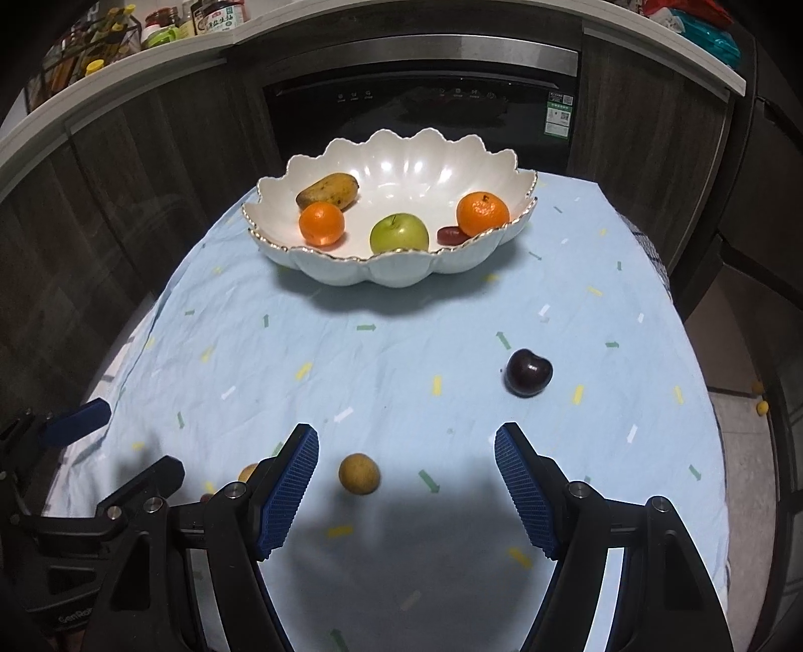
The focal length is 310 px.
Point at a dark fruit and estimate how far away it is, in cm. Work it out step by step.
Location: (528, 372)
Edges: (517, 395), (537, 355)
Span in pixels = √((537 - 517)² + (395 - 355)²) = 45 px
Actual span ≈ 2.7 cm
Distance from the camera = focal length · actual span / span in pixels = 310 · 2.7 / 45 = 18.6 cm
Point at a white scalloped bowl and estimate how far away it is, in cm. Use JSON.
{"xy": [419, 175], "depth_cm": 34.7}
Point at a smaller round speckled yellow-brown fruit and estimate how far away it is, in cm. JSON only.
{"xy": [358, 474], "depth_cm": 15.2}
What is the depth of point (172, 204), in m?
0.372
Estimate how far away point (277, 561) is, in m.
0.134
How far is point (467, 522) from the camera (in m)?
0.145
